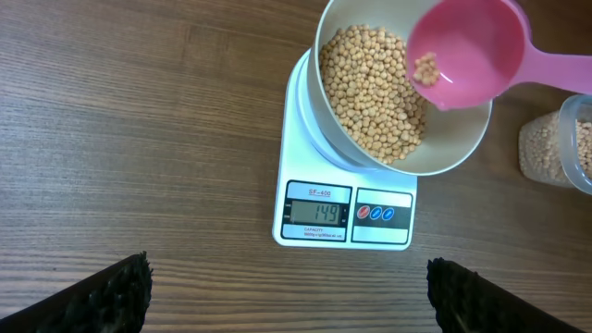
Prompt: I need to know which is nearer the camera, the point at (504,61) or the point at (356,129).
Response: The point at (504,61) is closer to the camera.

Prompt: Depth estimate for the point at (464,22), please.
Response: About 19.4 cm.

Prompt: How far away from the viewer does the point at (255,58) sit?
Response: Close to 30.6 cm.

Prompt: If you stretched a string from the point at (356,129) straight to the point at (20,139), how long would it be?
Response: Best guess: 27.4 cm.

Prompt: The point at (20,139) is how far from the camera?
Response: It's roughly 23.7 cm from the lens.

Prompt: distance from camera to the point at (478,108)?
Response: Somewhere near 26.4 cm.

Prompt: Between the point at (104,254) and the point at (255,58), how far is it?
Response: Approximately 22.6 cm.

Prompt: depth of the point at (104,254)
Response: I'd say 24.5 cm.

